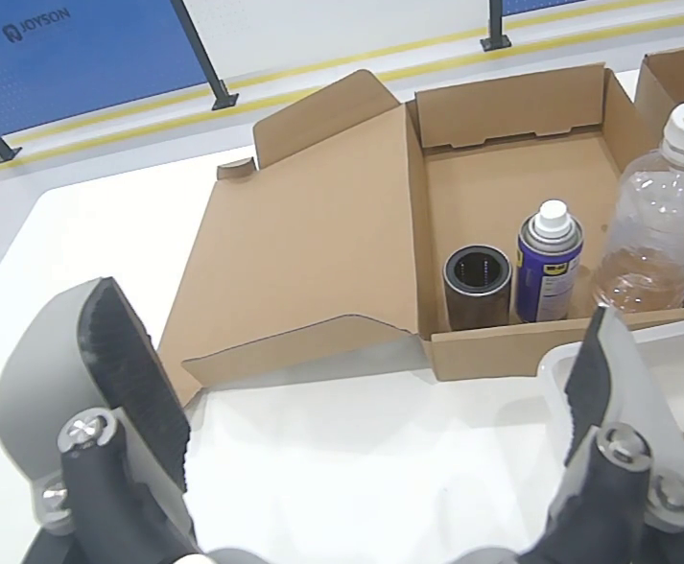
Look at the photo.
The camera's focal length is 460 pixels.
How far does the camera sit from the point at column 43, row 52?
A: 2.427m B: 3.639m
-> A
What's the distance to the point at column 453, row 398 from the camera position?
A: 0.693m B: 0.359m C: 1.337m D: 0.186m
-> B
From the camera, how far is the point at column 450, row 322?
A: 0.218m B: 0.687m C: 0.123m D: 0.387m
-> D
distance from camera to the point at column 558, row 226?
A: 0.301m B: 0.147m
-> A
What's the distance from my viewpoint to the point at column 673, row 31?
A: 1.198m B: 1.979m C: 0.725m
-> B
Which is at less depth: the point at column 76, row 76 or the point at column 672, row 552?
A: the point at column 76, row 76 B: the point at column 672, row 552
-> B
